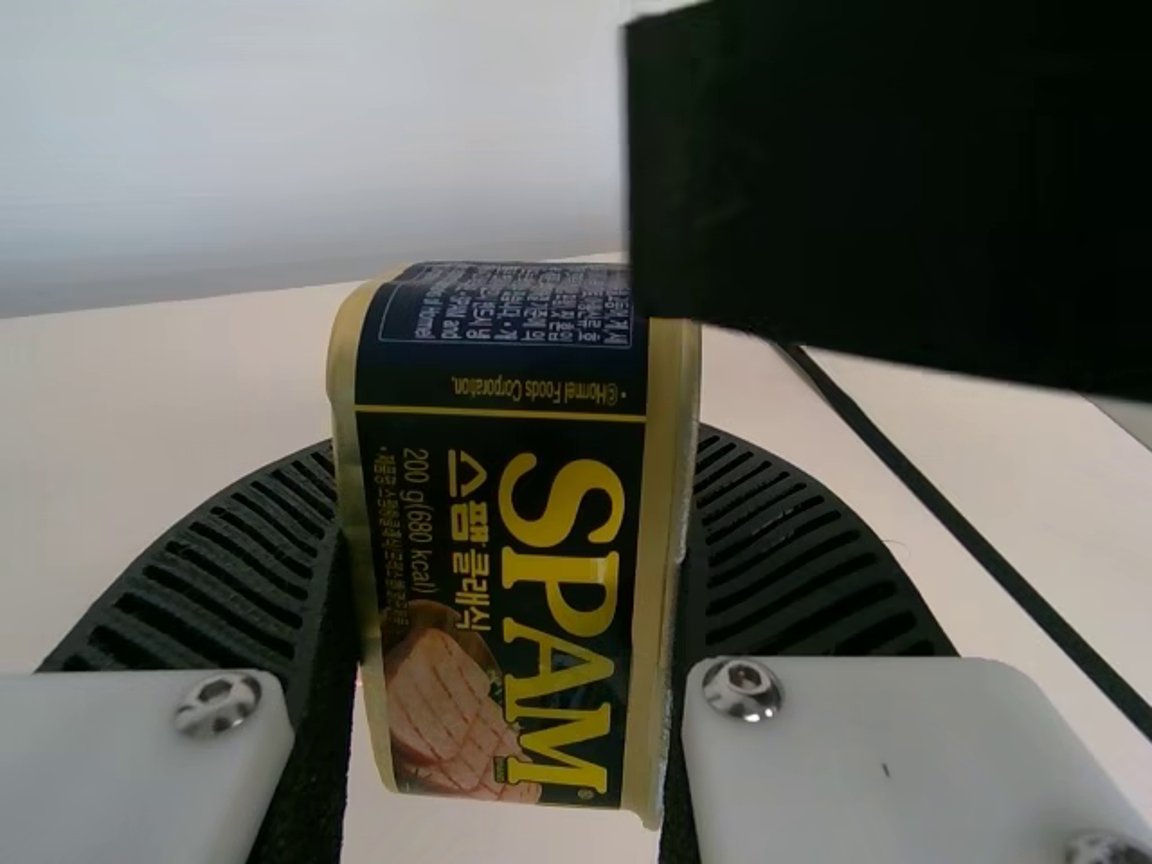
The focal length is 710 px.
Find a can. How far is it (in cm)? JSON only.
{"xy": [513, 413], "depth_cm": 8.8}
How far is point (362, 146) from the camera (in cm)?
42.0
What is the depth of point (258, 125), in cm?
37.9
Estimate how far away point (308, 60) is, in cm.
36.7
